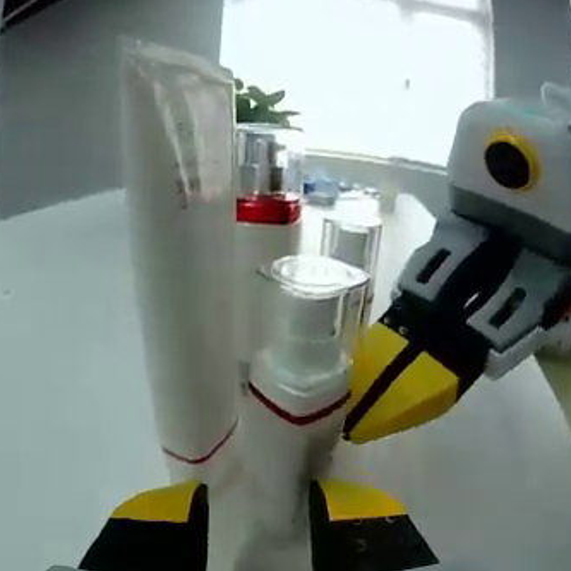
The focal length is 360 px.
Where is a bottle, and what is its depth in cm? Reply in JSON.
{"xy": [295, 398], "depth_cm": 9.7}
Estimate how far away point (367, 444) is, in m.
0.20
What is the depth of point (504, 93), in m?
1.45
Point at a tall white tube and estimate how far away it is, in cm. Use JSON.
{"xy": [177, 95], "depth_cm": 8.8}
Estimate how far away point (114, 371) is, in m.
0.25
